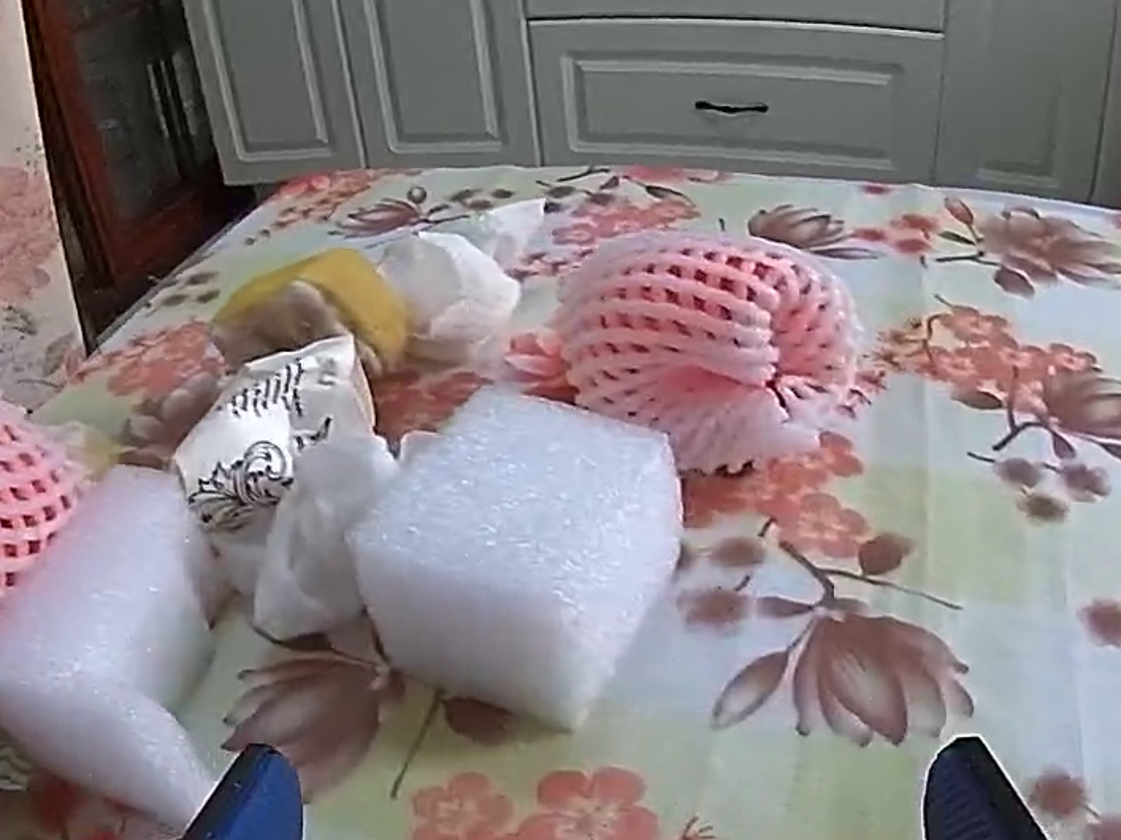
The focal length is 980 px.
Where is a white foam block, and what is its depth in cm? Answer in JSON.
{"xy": [514, 553], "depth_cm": 22.6}
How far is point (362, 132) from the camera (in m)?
1.827
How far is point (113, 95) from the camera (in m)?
1.864
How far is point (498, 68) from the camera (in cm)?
167.4
